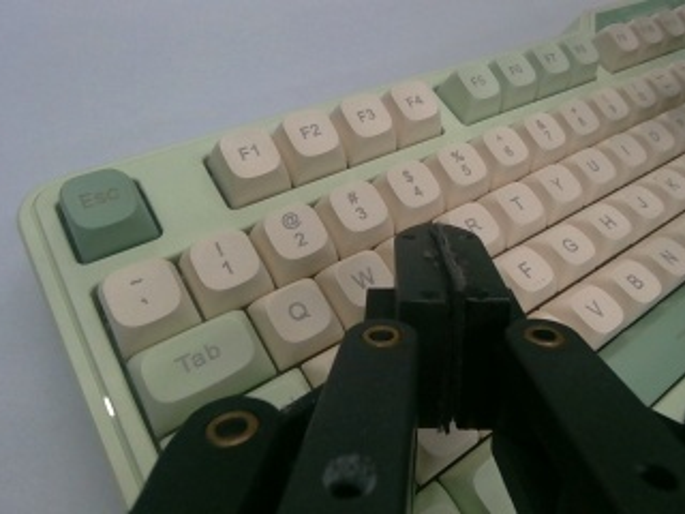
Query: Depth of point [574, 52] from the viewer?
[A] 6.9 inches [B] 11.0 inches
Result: A
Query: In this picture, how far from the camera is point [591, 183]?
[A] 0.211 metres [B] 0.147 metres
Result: B
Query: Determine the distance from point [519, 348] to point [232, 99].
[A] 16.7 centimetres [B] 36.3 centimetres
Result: A
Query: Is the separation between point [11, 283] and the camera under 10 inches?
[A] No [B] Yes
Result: B
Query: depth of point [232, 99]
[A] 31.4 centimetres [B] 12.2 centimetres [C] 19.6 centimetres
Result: C
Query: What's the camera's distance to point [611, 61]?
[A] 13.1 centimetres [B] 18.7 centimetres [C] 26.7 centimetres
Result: B
